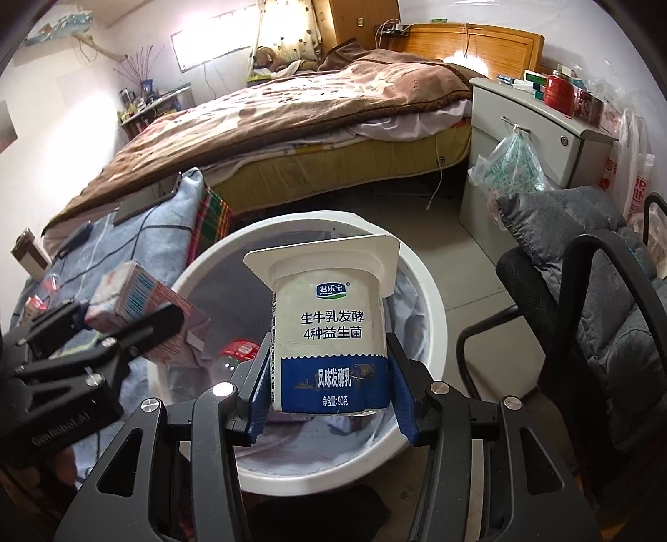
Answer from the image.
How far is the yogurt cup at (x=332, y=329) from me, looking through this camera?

I'd estimate 0.09 m.

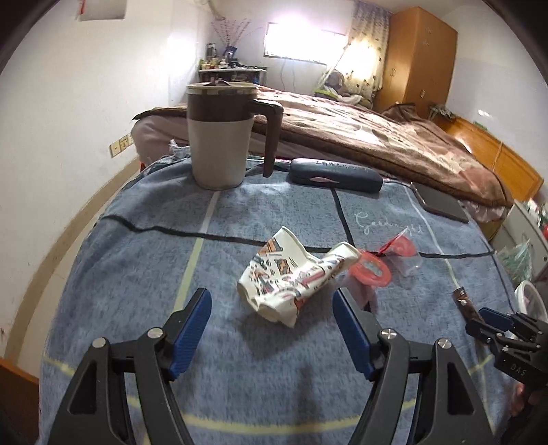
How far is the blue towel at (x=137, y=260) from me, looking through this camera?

I'd estimate 0.16 m.

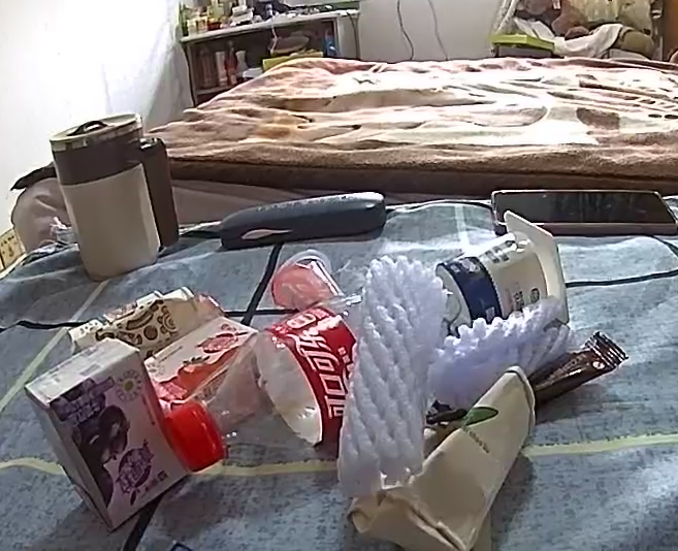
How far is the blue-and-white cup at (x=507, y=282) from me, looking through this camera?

I'd estimate 0.35 m.

